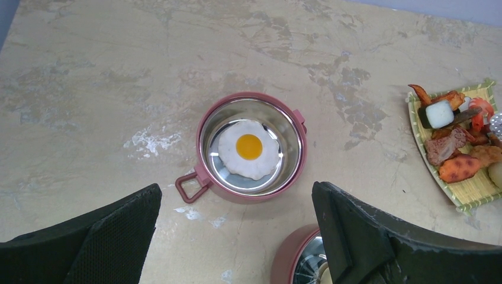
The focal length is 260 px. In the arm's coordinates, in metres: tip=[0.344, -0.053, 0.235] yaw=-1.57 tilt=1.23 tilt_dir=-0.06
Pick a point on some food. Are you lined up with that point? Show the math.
Food: pixel (459, 168)
Going straight down, the gripper lands at: (221, 220)
Offset right in the picture ≈ 0.378 m
Offset up in the picture ≈ 0.083 m
Picture right, in the arm's axes = (cos(yaw), sin(yaw)) = (cos(-1.57), sin(-1.57)) = (0.001, -1.000)
Picture up, in the arm's axes = (-sin(yaw), cos(yaw)) = (1.000, 0.001)
Move = offset right × picture right + offset up × picture up = 0.378 × (0.001, -1.000) + 0.083 × (1.000, 0.001) = (0.083, -0.378) m
Target = tip + move = (0.344, -0.053) + (0.083, -0.378) = (0.427, -0.431) m
Distance to move = √(0.083² + (-0.378)²) = 0.387 m
Lined up (within 0.02 m)? 0.387 ≥ 0.02, so no
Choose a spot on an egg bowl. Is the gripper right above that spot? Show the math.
Egg bowl: pixel (248, 106)
Going straight down, the gripper lands at: (221, 220)
Offset right in the picture ≈ 0.028 m
Offset up in the picture ≈ 0.151 m
Picture right, in the arm's axes = (cos(yaw), sin(yaw)) = (cos(-1.57), sin(-1.57)) = (0.001, -1.000)
Picture up, in the arm's axes = (-sin(yaw), cos(yaw)) = (1.000, 0.001)
Move = offset right × picture right + offset up × picture up = 0.028 × (0.001, -1.000) + 0.151 × (1.000, 0.001) = (0.151, -0.028) m
Target = tip + move = (0.344, -0.053) + (0.151, -0.028) = (0.495, -0.081) m
Distance to move = √(0.151² + (-0.028)²) = 0.154 m
Lined up (within 0.02 m)? 0.154 ≥ 0.02, so no
